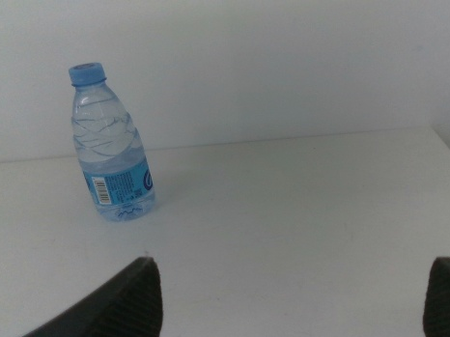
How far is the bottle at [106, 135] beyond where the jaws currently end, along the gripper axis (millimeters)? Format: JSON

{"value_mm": 323}

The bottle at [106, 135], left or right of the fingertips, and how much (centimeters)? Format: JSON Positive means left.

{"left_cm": 17.1}

